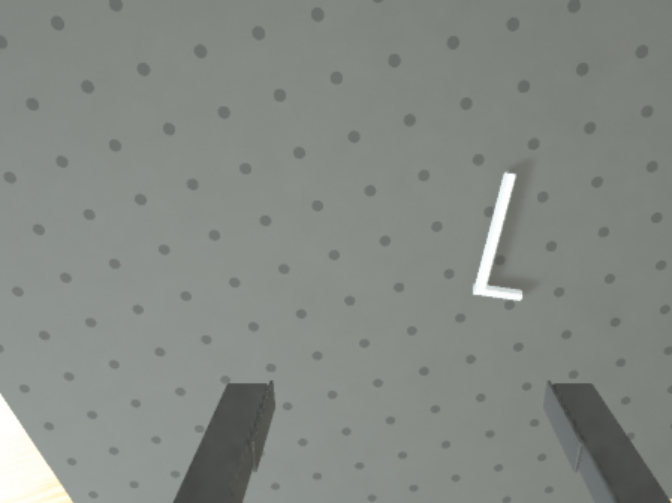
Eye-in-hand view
Based on this photo, what's the distance between the hex key at (x=493, y=244) and the point at (x=169, y=440)? [millimeters] Answer in JSON.
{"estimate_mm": 216}

What distance is the point at (x=485, y=9) from the camera at? [millimeters] Answer in JSON.
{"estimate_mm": 205}

Depth estimate for the point at (x=50, y=210), please. [millimeters] Answer in JSON.
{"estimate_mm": 249}

depth of the point at (x=169, y=24)
[millimeters] Answer in JSON.
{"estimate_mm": 216}

Hey, which is nearer the camera, the point at (x=166, y=319) or the point at (x=476, y=144)? Answer in JSON.
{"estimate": "point at (x=476, y=144)"}

Can you tell how far the point at (x=169, y=440) is from the camera? [millimeters] Answer in JSON.
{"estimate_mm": 296}

I need to know: is the hex key at (x=493, y=244) over 450 mm from the camera? Answer in JSON.
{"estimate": false}

Any idea how far the point at (x=485, y=9) is from the point at (x=526, y=419)? [millimeters] Answer in JSON.
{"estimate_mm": 221}

